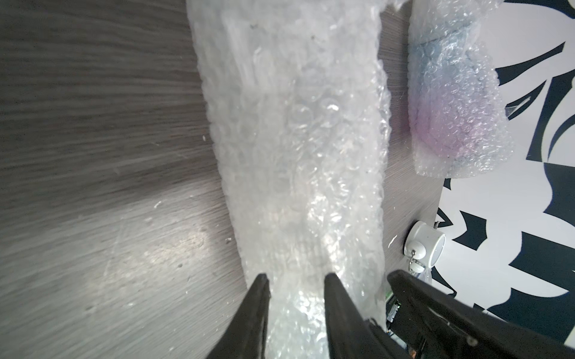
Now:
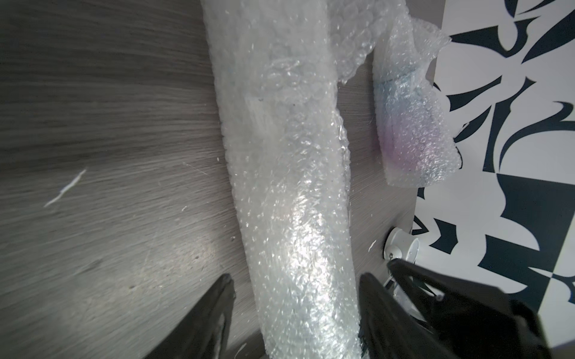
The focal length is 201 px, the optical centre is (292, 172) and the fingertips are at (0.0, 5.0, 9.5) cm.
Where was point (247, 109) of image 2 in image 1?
[230, 47]
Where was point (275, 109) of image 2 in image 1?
[278, 44]
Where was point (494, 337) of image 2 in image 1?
out of view
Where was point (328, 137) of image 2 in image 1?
[367, 101]
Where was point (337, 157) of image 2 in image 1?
[377, 135]
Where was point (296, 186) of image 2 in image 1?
[311, 179]
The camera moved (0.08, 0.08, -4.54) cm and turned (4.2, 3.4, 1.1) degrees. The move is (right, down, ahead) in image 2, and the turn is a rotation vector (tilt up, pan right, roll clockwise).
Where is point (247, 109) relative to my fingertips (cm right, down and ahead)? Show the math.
Same point in image 1: (230, 47)
Lens distortion: small
Without the rotation = (230, 47) rotated by (-4.2, -3.4, -1.1) degrees = (217, 66)
Parallax in y = 66 − 109 = -43 px
Pixels from centre = 66 − 172 = -106 px
Depth = (focal length × move down − pixels from centre × move ahead) ÷ parallax = (201 × 0.08 − (-106) × (-4.54)) ÷ (-43) = (16.08 − 481.24) ÷ (-43) = -465.16 ÷ (-43) = 10.8 cm
Right of the camera ≈ -2.5 cm
Down from the camera ≈ -3.2 cm
From the fingertips = (right, down, depth) − fingertips = (-2.5, -3.2, 10.8) − (0.0, 5.0, 9.5) = (-2.5, -8.2, 1.3) cm
Would closing now pinch that exact spot? no
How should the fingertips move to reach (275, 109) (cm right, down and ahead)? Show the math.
Same point in image 1: (278, 44)
Lens distortion: small
Without the rotation = (278, 44) rotated by (-4.2, -3.4, -1.1) degrees = (265, 64)
Parallax in y = 64 − 109 = -45 px
Pixels from centre = 64 − 172 = -108 px
Depth = (focal length × move down − pixels from centre × move ahead) ÷ parallax = (201 × 0.08 − (-108) × (-4.54)) ÷ (-45) = (16.08 − 490.32) ÷ (-45) = -474.24 ÷ (-45) = 10.5 cm
Right of the camera ≈ -0.9 cm
Down from the camera ≈ -3.1 cm
From the fingertips = (right, down, depth) − fingertips = (-0.9, -3.1, 10.5) − (0.0, 5.0, 9.5) = (-0.9, -8.1, 1.0) cm
Would closing now pinch that exact spot? no
